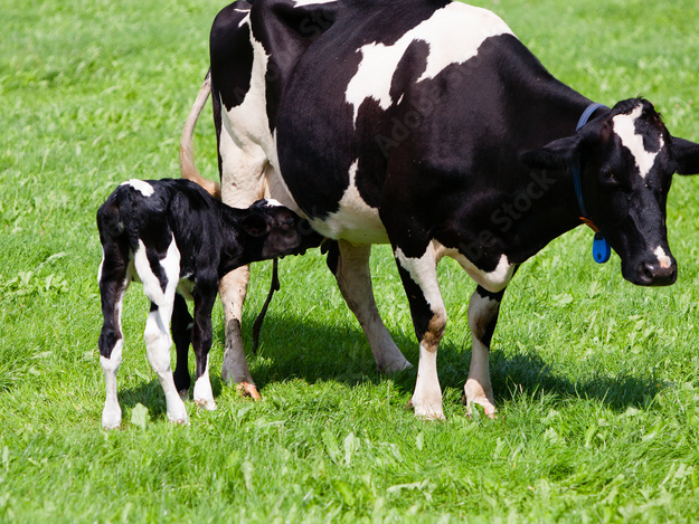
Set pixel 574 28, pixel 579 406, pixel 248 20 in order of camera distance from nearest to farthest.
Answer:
1. pixel 579 406
2. pixel 248 20
3. pixel 574 28

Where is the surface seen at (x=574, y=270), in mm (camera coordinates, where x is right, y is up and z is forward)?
(1892, -75, 16362)

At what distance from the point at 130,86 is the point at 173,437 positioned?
15023mm

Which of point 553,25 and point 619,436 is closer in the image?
point 619,436

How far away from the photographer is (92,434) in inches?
423

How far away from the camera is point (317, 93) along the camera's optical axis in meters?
12.6

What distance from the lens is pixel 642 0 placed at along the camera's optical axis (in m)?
35.6

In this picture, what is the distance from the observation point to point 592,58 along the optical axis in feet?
92.4

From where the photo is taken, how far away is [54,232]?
1686 centimetres

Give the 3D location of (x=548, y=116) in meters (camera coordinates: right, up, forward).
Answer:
(1.10, 0.81, 10.78)

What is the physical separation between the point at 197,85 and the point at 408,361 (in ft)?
39.2

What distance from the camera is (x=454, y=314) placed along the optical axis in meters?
15.1

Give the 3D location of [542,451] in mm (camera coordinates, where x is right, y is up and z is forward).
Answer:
(1060, -1042, 10653)

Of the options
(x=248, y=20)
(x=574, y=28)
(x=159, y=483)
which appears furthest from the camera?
(x=574, y=28)

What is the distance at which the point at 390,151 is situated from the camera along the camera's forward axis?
11.6 meters

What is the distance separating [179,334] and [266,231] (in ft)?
2.99

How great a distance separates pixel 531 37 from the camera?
3027 cm

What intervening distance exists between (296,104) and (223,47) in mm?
1645

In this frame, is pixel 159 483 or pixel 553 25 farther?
pixel 553 25

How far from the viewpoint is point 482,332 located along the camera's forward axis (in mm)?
12415

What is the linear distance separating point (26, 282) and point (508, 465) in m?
5.67

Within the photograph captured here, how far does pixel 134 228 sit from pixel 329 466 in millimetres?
1695

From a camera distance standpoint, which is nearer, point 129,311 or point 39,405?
point 39,405
